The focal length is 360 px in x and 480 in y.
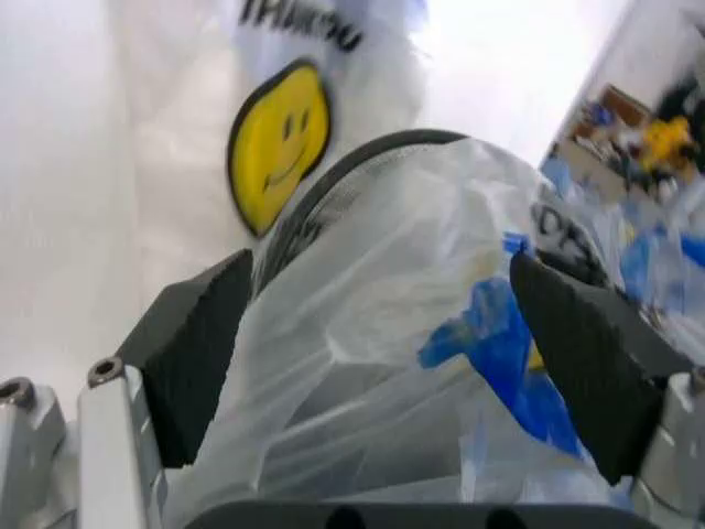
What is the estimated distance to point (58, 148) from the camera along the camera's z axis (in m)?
0.278

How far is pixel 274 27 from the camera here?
0.798ft

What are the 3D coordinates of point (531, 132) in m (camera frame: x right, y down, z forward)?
(0.296, -0.168, 0.579)

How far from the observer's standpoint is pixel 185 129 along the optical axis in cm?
26.9

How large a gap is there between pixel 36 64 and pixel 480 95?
46.2cm

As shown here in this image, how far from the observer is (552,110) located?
57.4cm

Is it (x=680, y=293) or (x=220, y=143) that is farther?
(x=680, y=293)

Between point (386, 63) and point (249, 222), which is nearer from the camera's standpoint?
point (249, 222)

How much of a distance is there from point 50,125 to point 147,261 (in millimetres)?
101

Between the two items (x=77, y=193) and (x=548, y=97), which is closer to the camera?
(x=77, y=193)

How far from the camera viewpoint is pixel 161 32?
0.251 metres

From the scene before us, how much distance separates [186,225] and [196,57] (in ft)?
0.313

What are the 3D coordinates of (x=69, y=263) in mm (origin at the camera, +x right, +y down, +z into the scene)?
(-258, -4, 327)

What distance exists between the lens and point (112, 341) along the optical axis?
38.9 centimetres

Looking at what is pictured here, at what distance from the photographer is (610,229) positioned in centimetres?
90.8

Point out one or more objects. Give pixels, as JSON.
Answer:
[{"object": "small round black trash bin", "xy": [331, 182]}]

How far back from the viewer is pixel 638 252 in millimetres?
811

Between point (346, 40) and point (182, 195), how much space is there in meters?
0.181
